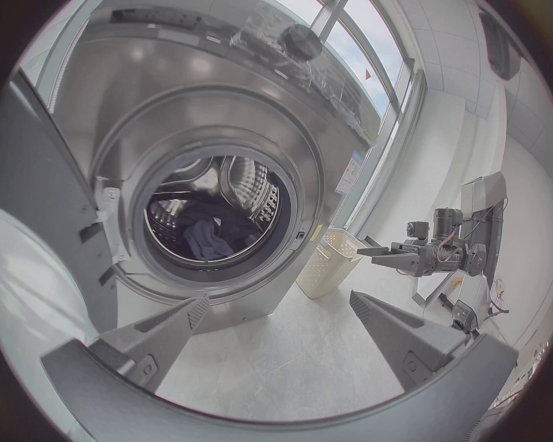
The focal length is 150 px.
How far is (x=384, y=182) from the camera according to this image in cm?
168.5

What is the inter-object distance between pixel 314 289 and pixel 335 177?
658 mm

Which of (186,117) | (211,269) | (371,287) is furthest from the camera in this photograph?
(371,287)

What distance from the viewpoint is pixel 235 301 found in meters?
0.40

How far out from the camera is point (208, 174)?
43.5cm

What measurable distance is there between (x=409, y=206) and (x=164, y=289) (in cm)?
260.3

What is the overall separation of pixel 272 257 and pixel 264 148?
0.847 feet

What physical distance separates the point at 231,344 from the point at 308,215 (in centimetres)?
53.6

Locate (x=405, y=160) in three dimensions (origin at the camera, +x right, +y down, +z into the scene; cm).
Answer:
(187.0, -87.1, 163.7)

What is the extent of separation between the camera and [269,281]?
0.42 metres

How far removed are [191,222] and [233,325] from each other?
1.406ft

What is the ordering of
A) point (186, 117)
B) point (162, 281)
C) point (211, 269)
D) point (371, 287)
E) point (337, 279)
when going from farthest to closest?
point (371, 287) > point (337, 279) > point (211, 269) > point (162, 281) > point (186, 117)

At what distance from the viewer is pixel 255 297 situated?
0.44 m

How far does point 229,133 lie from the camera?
174mm

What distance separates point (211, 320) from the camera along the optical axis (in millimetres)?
401

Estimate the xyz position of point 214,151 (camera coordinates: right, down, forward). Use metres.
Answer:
(-0.078, -0.089, 0.173)

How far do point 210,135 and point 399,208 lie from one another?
2496 millimetres

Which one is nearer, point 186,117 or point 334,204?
point 186,117

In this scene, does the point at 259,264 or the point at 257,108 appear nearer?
the point at 257,108

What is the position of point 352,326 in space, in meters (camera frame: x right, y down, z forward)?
(0.435, 0.604, 0.685)

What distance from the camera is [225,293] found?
359mm

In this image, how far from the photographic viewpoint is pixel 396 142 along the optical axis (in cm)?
150.6

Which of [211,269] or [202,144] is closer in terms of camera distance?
[202,144]
